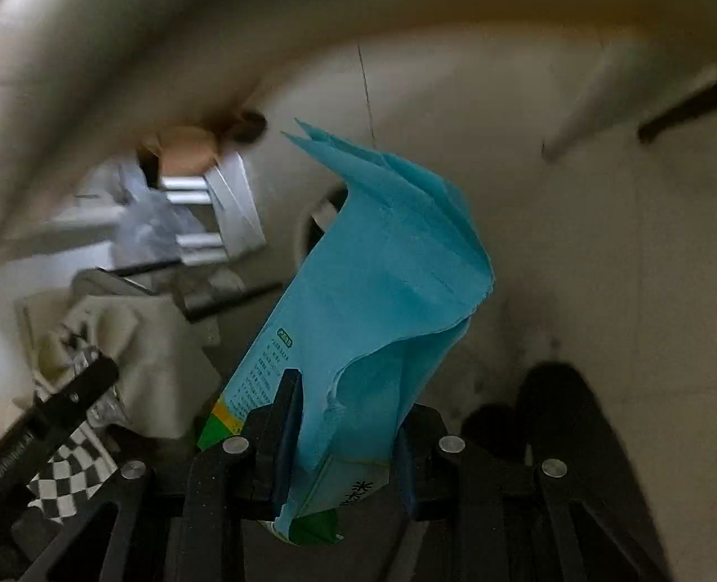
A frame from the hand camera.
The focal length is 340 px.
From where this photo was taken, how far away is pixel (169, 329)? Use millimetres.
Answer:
Close to 476 mm.
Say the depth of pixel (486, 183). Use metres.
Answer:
About 0.642 m.
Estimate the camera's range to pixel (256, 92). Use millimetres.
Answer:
Maybe 803 mm.
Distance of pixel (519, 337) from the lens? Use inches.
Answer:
I'd estimate 26.4 in.
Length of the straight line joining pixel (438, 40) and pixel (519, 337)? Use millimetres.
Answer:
I get 677 mm.
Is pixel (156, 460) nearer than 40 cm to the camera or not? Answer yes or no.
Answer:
no
